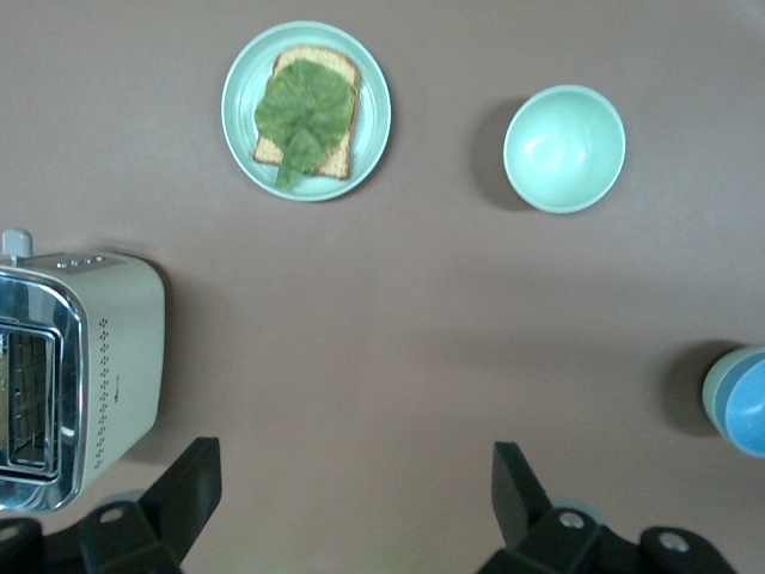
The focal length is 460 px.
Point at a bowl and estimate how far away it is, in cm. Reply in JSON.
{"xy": [564, 138], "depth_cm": 55.0}
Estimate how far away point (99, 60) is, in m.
0.56
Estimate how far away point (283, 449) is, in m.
0.64
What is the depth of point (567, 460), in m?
0.64
